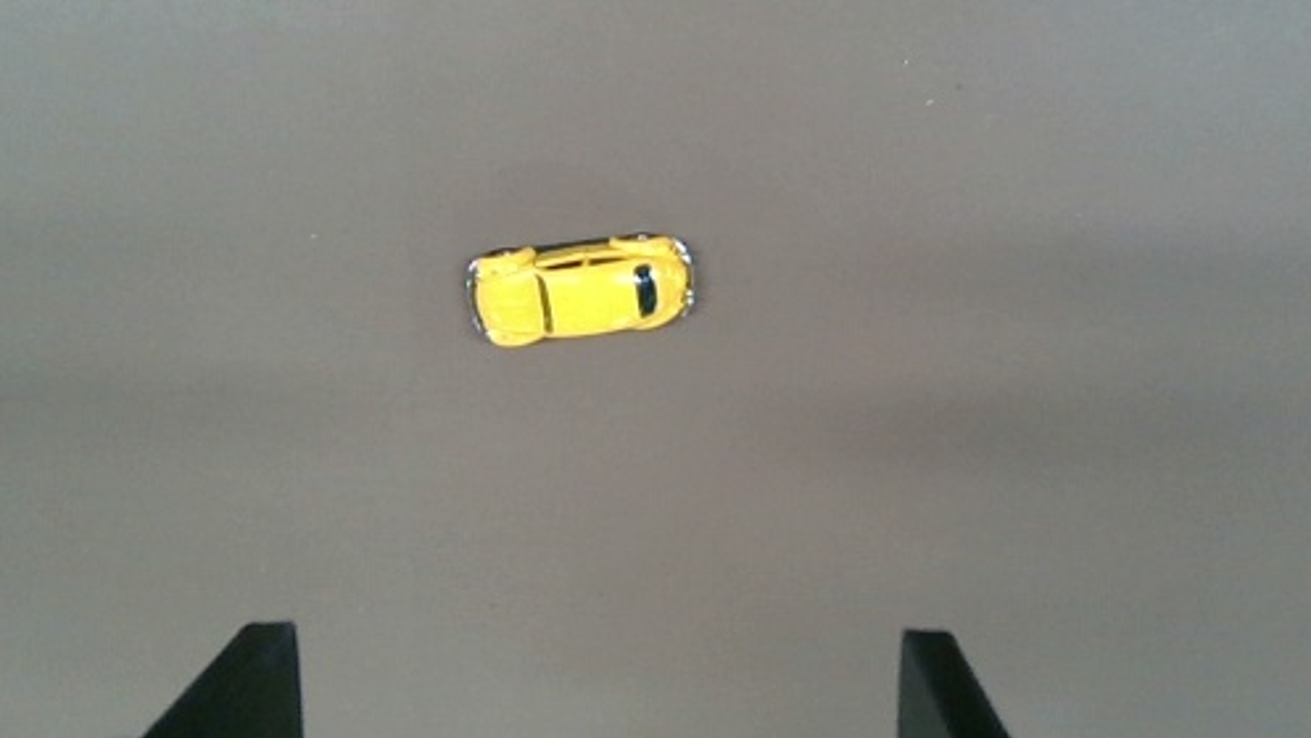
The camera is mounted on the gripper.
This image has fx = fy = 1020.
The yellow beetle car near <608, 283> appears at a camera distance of 49.1 centimetres.
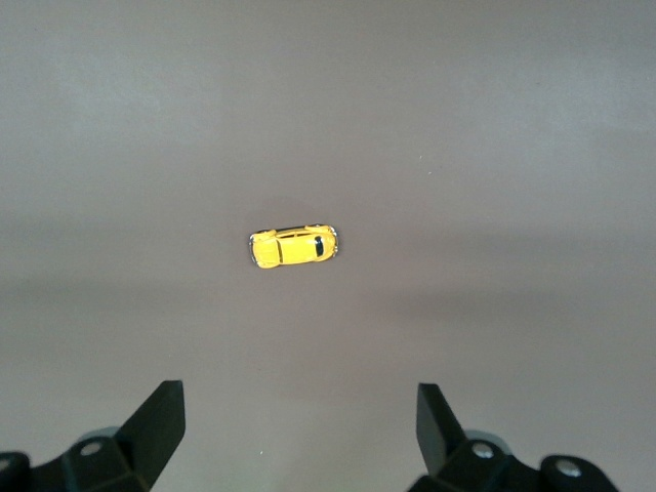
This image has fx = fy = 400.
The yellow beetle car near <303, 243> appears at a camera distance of 48.9 centimetres.
